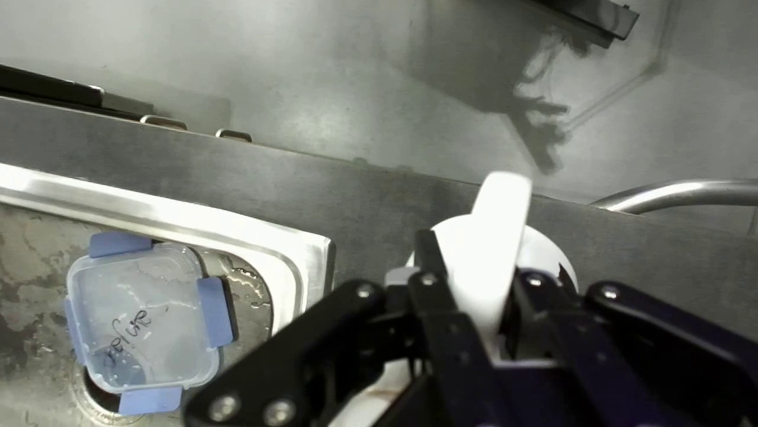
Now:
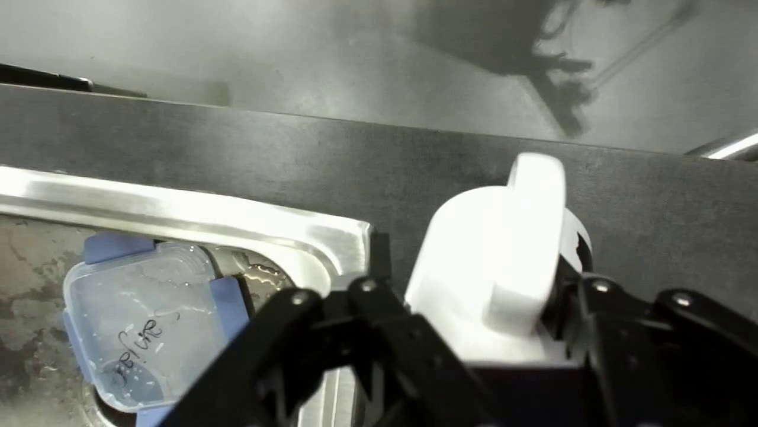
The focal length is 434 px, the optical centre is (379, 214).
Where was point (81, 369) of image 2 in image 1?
[75, 351]
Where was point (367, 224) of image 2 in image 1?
[328, 239]
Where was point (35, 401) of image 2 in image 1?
[30, 379]
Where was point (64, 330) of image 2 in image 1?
[63, 315]
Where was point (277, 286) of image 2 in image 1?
[256, 288]
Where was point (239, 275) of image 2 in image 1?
[223, 276]
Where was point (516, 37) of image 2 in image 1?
[500, 79]
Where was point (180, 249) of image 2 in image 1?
[174, 250]
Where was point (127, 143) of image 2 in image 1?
[140, 160]
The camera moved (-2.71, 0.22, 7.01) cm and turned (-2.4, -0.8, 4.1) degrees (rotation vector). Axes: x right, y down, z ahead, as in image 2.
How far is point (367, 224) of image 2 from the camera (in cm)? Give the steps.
Same point in image 1: (328, 239)
Lens distortion: small
With the camera's turn undone = (328, 239) rotated by (2.4, 0.8, -4.1) degrees = (335, 224)
Disparity in x = 335 - 367 = -32 px
Pixels from centre = 335 - 379 = -44 px
Depth = (focal length * move right - pixels from centre * move ahead) / disparity = (434 * (-2.71) - (-44) * 7.01) / (-32) = (-1176.14 - (-308.44)) / (-32) = -867.7 / (-32) = 27.1 cm
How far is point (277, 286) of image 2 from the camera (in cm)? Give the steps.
Same point in image 1: (256, 288)
Lens distortion: small
With the camera's turn undone = (256, 288) rotated by (2.4, 0.8, -4.1) degrees = (268, 277)
Disparity in x = 268 - 277 = -9 px, too small to triangulate
Depth: about 43.4 cm
